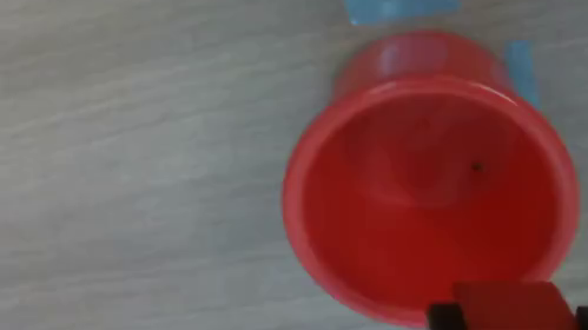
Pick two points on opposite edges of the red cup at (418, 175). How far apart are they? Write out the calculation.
Real size: about 9.2 cm
Endpoints: (285, 226), (551, 126)
Size in pixels = sqrt((551 - 285)^2 + (226 - 126)^2) = 284 px
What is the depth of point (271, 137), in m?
0.307
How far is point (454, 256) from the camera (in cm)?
26.9
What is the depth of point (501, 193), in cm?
28.2
